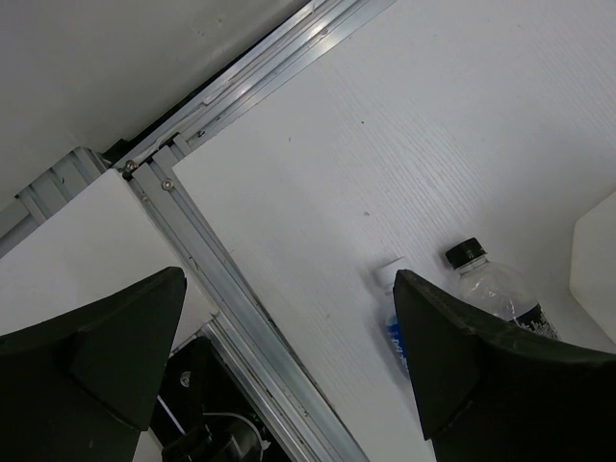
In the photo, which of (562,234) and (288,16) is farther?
(288,16)

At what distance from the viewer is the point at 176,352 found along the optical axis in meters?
0.371

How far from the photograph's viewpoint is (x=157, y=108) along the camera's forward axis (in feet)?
1.373

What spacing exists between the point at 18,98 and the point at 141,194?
132 mm

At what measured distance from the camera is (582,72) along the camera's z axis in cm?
34.4

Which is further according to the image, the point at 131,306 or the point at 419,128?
the point at 419,128

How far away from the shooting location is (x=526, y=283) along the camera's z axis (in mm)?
324

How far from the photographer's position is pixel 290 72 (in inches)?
15.03

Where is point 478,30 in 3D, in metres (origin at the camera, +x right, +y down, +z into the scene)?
(0.170, -0.195, 0.356)

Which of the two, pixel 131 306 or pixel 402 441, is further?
pixel 402 441

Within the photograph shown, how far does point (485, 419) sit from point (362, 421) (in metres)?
0.313

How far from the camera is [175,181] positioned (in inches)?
15.47

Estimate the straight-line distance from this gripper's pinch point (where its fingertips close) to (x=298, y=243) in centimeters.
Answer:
21.8

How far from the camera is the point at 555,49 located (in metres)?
0.348

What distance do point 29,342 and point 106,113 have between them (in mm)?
368

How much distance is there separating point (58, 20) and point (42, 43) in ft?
0.072

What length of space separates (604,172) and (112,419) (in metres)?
0.419

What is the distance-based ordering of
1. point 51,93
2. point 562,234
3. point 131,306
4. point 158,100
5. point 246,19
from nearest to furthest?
point 131,306
point 51,93
point 562,234
point 246,19
point 158,100

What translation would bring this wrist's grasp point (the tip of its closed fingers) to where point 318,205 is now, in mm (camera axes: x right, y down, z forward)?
(22, -45, 218)

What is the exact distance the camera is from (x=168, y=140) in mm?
405

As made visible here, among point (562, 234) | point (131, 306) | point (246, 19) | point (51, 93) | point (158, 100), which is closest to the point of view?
point (131, 306)

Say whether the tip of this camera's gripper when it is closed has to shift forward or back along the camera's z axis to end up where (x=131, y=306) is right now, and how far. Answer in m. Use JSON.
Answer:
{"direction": "back", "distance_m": 0.043}

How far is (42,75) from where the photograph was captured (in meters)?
0.297

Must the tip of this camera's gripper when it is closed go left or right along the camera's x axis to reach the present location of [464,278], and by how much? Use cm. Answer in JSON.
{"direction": "right", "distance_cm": 14.5}

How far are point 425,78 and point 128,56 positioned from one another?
276mm

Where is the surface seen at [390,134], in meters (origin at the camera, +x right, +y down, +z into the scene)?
(0.086, -0.096, 0.362)

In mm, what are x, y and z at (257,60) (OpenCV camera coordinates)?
(-45, -182, 391)
